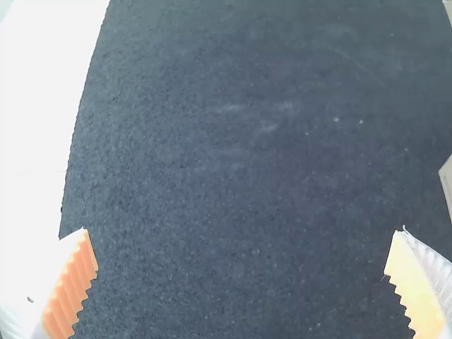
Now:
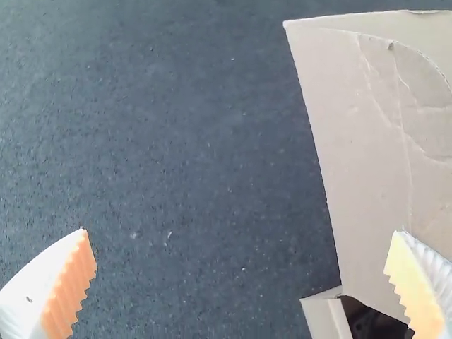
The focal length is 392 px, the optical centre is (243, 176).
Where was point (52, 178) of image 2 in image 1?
[271, 78]
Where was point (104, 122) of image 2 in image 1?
[311, 52]
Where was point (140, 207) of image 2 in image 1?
[340, 104]
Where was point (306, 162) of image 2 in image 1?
[439, 98]
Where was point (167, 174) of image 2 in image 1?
[358, 88]
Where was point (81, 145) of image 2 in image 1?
[295, 62]
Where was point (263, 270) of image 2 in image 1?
[418, 152]
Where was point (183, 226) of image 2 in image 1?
[369, 118]
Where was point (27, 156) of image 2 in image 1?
[247, 62]
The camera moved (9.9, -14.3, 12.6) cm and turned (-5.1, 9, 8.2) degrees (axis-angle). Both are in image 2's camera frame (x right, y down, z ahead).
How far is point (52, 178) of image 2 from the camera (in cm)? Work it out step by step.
Same point in image 1: (271, 78)
Lens distortion: too large to triangulate
Depth ≈ 27.5 cm
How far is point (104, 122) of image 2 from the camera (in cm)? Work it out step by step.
Same point in image 1: (311, 52)
Lens distortion: too large to triangulate
Depth ≈ 29.1 cm
